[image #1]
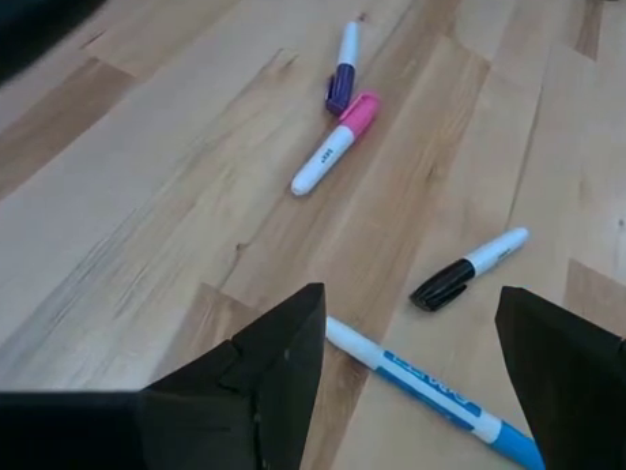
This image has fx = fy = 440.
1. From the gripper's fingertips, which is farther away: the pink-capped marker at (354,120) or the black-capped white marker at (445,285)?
pink-capped marker
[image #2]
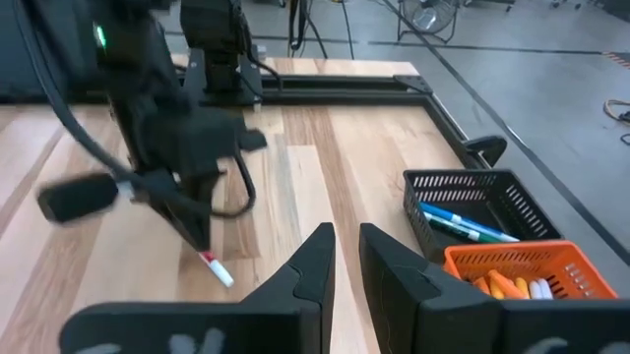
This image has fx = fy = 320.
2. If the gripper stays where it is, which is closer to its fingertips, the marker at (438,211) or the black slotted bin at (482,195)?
marker
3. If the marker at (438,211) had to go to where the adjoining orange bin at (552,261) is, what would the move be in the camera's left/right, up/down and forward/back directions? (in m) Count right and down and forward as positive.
+0.104, +0.048, -0.056
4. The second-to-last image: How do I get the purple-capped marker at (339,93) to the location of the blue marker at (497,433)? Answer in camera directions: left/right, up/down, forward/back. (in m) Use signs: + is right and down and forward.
+0.074, +0.169, -0.078
